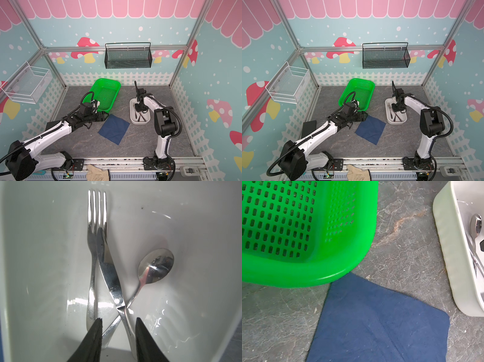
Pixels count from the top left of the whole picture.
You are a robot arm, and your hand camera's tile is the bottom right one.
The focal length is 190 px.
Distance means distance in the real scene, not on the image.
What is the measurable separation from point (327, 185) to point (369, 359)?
8.52 inches

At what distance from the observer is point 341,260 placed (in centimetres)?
16.4

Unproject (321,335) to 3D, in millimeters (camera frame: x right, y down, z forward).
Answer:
(-45, 69, 235)

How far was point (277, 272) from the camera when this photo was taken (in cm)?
14.7

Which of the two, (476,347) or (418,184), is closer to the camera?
(476,347)

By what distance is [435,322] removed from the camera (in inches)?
11.14

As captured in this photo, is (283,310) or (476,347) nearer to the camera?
(283,310)

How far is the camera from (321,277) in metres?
0.155

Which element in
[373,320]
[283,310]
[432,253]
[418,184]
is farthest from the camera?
[418,184]

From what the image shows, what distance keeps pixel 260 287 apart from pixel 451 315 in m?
0.270

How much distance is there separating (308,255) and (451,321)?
0.776 feet

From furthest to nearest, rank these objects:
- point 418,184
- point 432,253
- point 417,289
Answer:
point 418,184 → point 432,253 → point 417,289

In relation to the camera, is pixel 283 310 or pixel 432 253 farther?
pixel 432 253

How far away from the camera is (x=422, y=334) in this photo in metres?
0.269

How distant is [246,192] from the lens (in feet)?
0.806

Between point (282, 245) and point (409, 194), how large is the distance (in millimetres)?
217

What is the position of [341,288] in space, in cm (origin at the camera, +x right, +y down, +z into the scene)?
(-2.4, 2.0, 25.5)

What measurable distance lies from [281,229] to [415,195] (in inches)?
8.65

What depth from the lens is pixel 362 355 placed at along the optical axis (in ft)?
0.792

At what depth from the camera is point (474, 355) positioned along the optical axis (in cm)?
29.9

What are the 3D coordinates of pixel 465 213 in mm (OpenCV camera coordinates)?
(211, -113, 373)

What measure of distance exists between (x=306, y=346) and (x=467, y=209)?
0.377 meters

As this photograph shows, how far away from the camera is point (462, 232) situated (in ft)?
0.874
